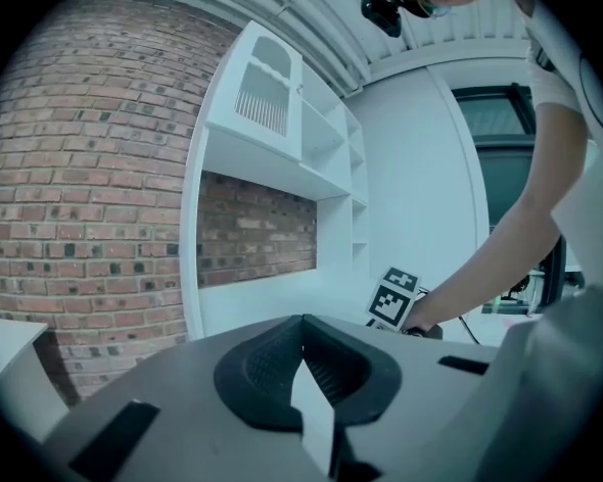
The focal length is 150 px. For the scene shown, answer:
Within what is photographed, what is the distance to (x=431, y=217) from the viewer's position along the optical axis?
2.989ft

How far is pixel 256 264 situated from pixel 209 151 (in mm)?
503

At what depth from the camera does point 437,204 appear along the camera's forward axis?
2.894 feet

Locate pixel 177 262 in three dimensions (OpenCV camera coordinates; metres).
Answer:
(-0.446, 0.078, 0.464)

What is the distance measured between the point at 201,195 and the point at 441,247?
1.43 metres

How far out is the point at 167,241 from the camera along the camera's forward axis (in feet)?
1.44

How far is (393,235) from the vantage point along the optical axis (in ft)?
3.55

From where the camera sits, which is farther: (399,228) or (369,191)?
(369,191)

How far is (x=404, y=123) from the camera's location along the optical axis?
0.98 m

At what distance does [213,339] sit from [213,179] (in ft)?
2.11

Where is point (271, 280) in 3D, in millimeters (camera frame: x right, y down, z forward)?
(-138, 180, 683)

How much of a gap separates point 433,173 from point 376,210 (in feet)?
1.76

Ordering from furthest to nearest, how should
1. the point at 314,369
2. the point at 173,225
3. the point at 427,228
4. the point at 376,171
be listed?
the point at 376,171 > the point at 427,228 > the point at 173,225 > the point at 314,369

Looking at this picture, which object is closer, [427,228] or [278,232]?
[278,232]

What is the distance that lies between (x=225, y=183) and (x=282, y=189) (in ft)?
0.87

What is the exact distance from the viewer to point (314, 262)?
3.350 feet

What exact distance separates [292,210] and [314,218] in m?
0.20

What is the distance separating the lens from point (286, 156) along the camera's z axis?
1.439 ft

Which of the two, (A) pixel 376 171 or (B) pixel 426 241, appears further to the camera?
(A) pixel 376 171

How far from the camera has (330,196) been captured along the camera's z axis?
831mm

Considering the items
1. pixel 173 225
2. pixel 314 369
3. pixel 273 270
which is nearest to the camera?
pixel 314 369

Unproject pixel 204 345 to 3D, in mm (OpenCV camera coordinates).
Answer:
(-49, 53, 62)

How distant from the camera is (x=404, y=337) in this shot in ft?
0.22
